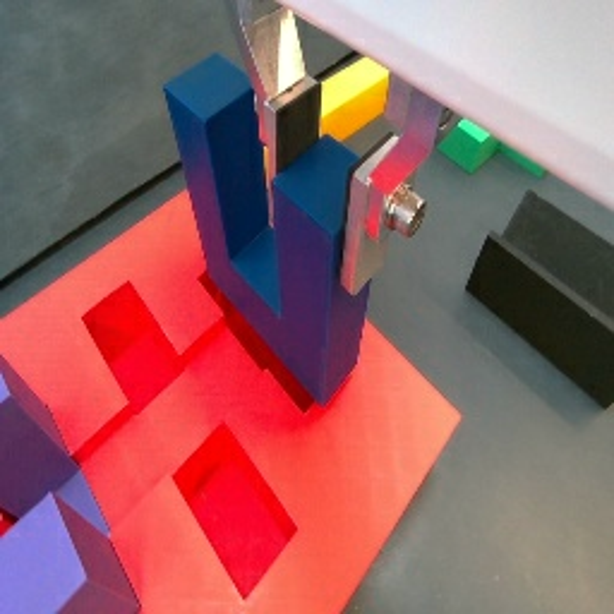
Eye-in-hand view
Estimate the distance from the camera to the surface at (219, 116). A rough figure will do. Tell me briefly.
The depth is 6 inches.
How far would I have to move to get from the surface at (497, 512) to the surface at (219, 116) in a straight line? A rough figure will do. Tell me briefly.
I get 9 inches.
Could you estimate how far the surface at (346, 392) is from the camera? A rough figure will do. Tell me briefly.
The depth is 9 inches.
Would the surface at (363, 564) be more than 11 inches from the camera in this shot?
Nope
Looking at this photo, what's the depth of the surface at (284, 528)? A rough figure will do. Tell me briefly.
Depth: 8 inches.
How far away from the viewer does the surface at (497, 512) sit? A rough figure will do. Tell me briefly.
It's 9 inches away.
